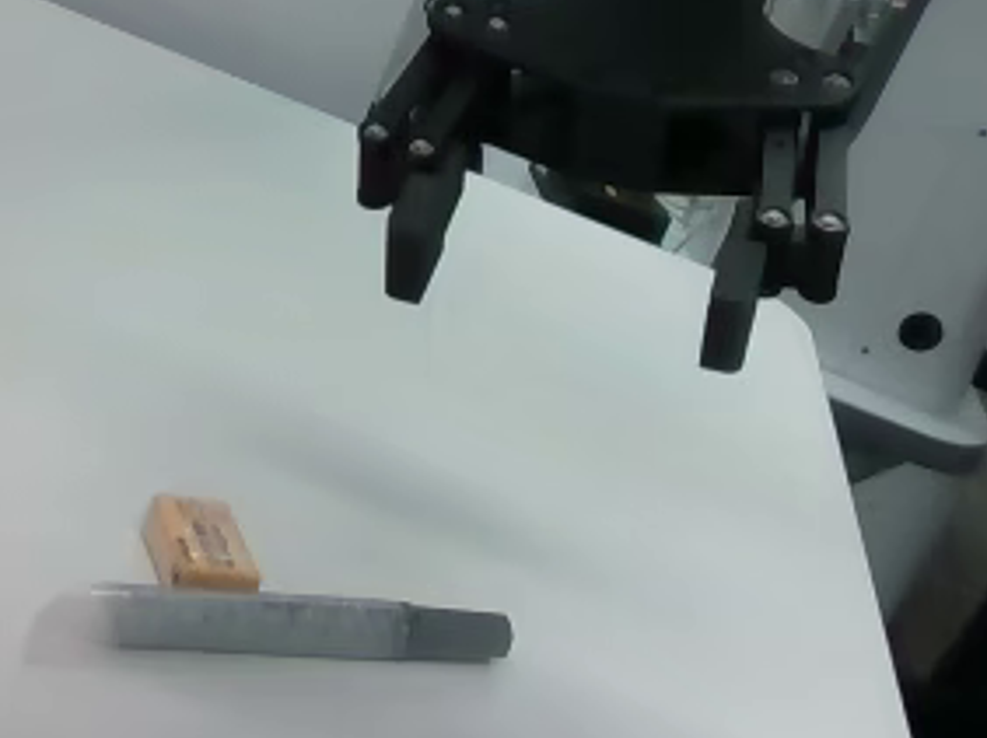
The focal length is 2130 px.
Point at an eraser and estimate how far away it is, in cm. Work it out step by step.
Location: (201, 540)
Edge pixels: (144, 539), (245, 546)
Apparent span = √((245 - 144)² + (546 - 539)²) = 101 px
Actual span ≈ 2.6 cm
Distance = focal length × actual span / apparent span = 2130 × 2.6 / 101 = 54.8 cm
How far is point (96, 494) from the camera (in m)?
0.559
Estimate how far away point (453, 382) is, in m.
0.697
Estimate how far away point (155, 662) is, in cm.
50.5
